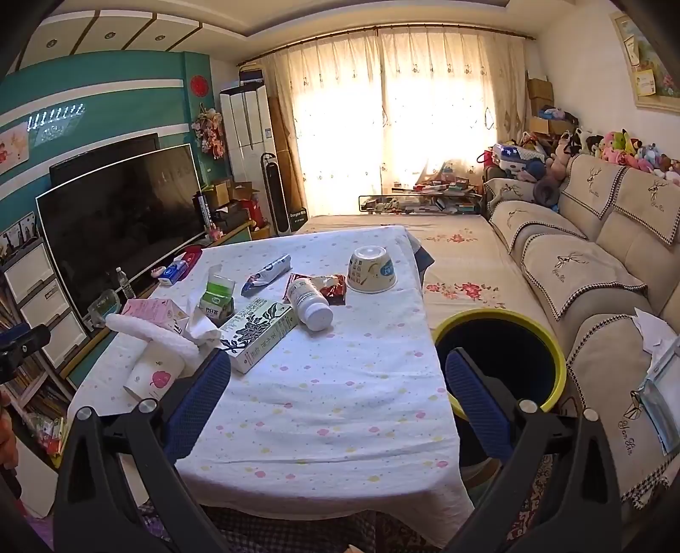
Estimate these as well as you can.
With the gripper opened to 2cm, will the white supplement bottle fit between the fingers? Reply YES or NO.
Answer:
NO
From the camera's point of view, is the floral tea box seen at (253, 331) or the toothpaste tube seen at (277, 267) farther away?
Answer:
The toothpaste tube
Please determine how far apart the white supplement bottle seen at (313, 309) and the floral tea box seen at (253, 331) are. Roughly is fine.
Answer:
8cm
